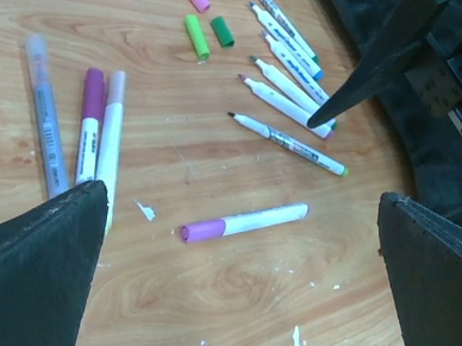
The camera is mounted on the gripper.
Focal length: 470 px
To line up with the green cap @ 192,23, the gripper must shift left.
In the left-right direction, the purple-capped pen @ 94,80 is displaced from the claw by 10 centimetres left.
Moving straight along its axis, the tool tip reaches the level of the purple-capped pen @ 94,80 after 15 centimetres.
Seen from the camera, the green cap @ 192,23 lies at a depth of 41 centimetres.
